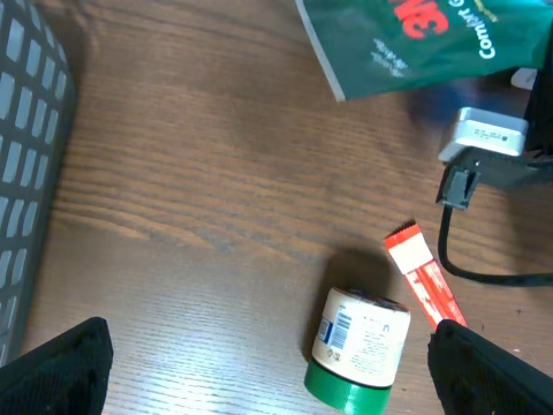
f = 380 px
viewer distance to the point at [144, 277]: 32.9 centimetres
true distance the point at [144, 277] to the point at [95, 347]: 25.3 centimetres
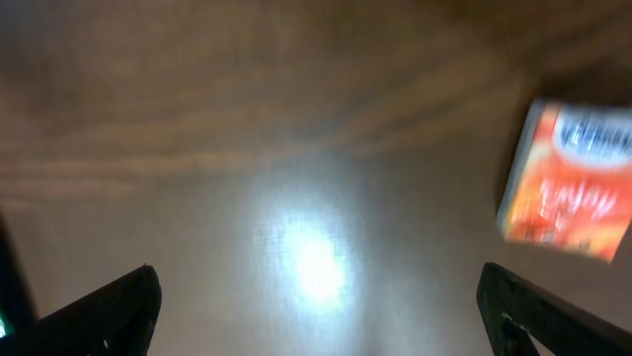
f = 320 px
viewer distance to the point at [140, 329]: 8.6 centimetres
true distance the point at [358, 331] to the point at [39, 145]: 27.8 centimetres
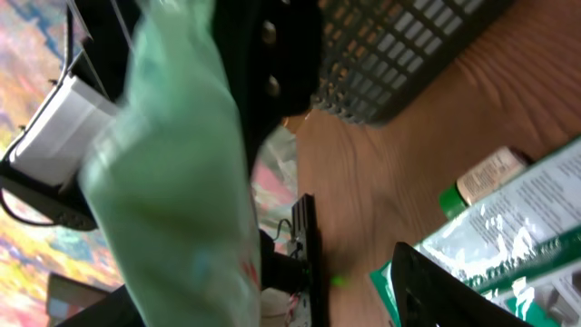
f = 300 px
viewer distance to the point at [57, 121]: 25.4 centimetres
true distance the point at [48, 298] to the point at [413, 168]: 171.8 centimetres
